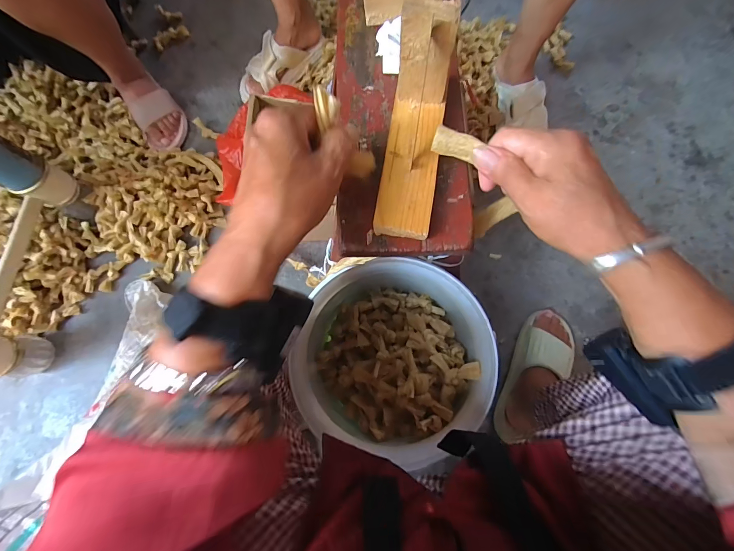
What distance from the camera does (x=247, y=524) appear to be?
0.852ft

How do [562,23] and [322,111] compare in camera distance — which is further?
[562,23]

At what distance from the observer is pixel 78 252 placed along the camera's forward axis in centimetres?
73.5

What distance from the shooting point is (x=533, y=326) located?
2.118 ft

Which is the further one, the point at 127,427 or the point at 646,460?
the point at 646,460

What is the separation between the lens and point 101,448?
0.171 meters

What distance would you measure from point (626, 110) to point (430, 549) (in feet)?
3.172

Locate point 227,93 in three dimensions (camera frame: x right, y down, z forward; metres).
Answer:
(-0.345, -0.451, 0.826)

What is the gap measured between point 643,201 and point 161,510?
0.966 metres

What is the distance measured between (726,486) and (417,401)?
31.3cm

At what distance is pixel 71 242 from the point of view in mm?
726

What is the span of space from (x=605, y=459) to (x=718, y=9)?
3.907ft

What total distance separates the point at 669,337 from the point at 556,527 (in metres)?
0.191

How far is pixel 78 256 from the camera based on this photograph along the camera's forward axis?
734mm

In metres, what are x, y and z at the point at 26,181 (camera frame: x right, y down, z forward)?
(-0.617, -0.172, 0.611)

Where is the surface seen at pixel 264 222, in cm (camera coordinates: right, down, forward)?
(-5.8, -3.0, 19.1)

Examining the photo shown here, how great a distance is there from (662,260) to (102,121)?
1.063 m

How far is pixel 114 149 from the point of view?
789 mm

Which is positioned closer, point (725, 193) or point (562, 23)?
point (725, 193)

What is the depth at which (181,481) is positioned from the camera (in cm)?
17.7

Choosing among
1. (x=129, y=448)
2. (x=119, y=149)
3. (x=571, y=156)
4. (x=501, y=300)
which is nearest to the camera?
(x=129, y=448)

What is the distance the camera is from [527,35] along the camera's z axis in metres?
0.624

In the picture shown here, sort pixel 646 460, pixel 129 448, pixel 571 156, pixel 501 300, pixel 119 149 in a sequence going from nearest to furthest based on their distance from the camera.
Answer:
pixel 129 448, pixel 571 156, pixel 646 460, pixel 501 300, pixel 119 149
